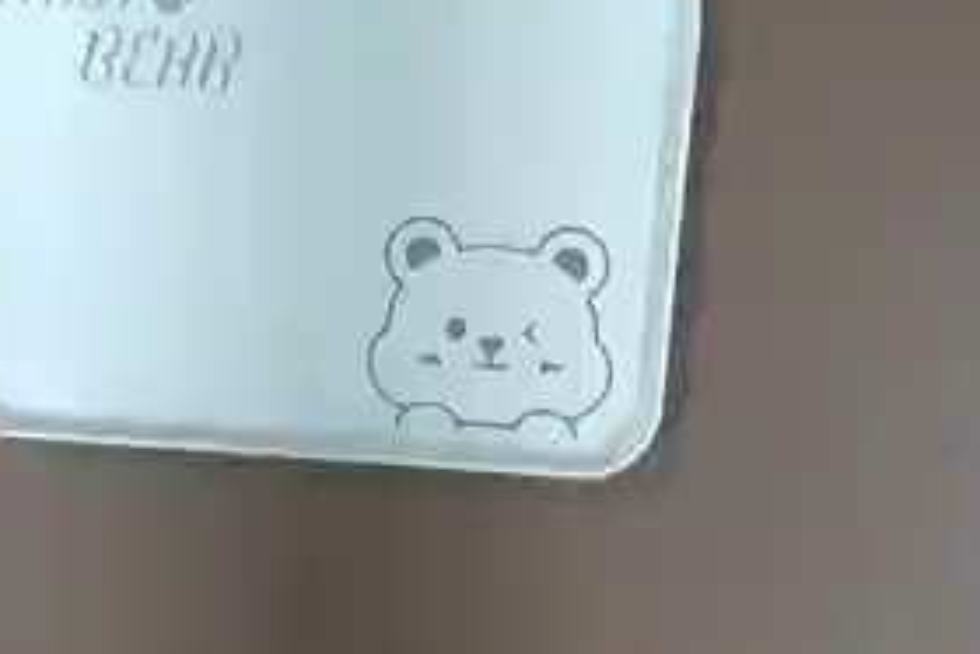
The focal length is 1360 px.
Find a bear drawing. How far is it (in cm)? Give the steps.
Location: (488, 344)
Edge pixels: (387, 320), (601, 330)
Span in the image = √((601 - 387)² + (330 - 320)²) = 214 px
True span ≈ 9.0 cm
Distance from the camera = focal length × true span / span in the image = 1360 × 9.0 / 214 = 57.2 cm
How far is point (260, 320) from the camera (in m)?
0.57
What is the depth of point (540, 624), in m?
0.60
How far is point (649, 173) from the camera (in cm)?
55.5
